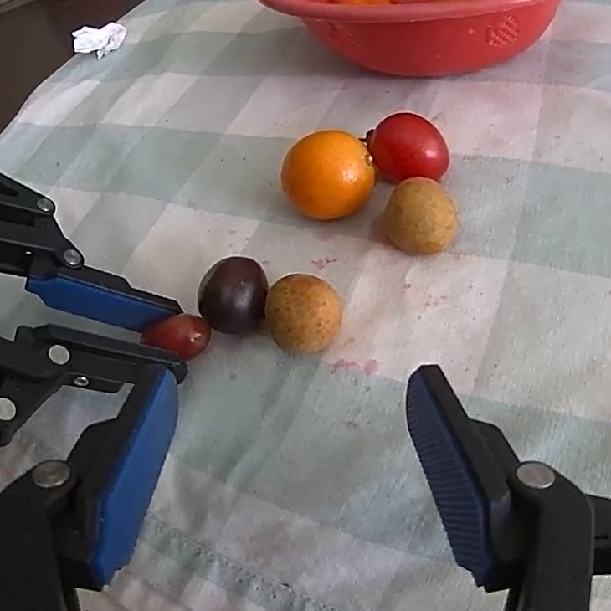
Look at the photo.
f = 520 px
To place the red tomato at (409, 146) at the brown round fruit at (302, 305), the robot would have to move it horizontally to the left in the image.
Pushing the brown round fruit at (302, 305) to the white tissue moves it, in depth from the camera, farther
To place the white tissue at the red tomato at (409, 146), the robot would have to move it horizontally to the right in the image.
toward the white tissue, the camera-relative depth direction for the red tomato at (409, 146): farther
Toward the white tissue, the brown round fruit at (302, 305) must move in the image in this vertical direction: up.
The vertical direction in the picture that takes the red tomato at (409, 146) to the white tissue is up.
